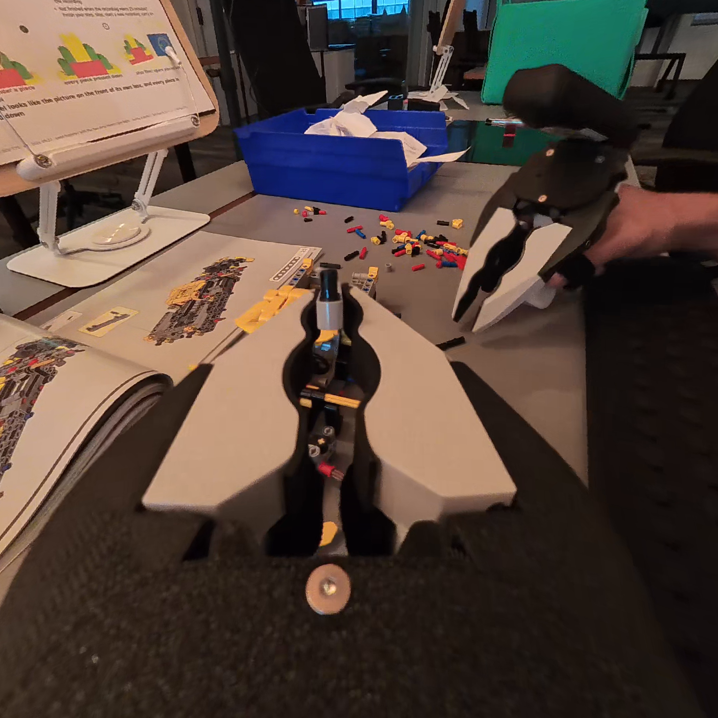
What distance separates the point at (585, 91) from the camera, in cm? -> 23 cm
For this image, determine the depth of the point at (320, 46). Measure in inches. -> 117 in
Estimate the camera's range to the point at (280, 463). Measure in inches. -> 3 in
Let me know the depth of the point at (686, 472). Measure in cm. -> 22 cm
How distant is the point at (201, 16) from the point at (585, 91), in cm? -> 542 cm
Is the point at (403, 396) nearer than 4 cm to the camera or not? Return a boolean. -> false
